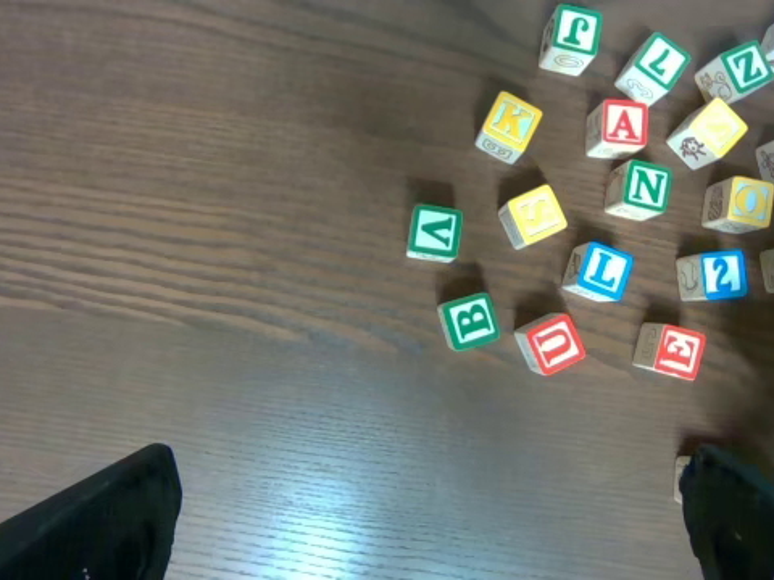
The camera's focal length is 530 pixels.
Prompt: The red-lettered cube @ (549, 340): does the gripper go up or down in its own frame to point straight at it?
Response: down

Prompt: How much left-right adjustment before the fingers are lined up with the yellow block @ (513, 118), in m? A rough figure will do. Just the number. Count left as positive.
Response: -0.05

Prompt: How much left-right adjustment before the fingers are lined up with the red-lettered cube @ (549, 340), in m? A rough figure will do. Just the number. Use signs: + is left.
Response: -0.08

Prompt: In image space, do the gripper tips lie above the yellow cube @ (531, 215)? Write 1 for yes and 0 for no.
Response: 0

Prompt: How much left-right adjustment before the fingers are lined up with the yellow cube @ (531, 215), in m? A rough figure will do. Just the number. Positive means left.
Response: -0.07

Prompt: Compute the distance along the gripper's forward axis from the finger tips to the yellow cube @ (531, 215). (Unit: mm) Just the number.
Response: 244

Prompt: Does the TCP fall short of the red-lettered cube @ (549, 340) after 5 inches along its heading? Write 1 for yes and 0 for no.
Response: 1

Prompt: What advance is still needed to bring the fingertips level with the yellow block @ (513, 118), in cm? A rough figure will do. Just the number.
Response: 27

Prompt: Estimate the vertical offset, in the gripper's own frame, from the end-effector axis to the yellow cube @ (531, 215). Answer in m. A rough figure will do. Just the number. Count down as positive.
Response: 0.03

